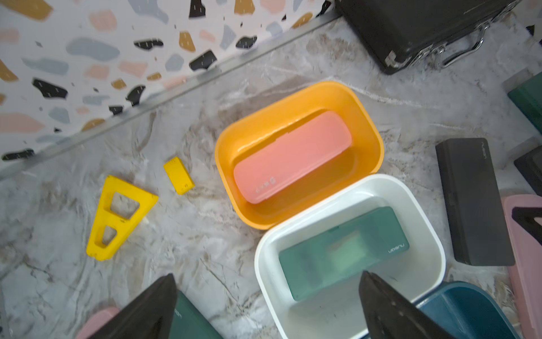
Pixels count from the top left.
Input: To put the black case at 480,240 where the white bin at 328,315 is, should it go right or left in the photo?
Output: Left.
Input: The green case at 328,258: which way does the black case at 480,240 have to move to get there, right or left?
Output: Left.
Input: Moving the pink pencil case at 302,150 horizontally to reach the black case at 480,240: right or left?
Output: Right.
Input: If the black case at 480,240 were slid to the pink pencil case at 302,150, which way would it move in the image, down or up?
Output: Up.
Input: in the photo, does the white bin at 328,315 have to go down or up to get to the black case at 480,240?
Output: Up.
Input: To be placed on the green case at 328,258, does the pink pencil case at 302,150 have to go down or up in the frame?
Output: Down.
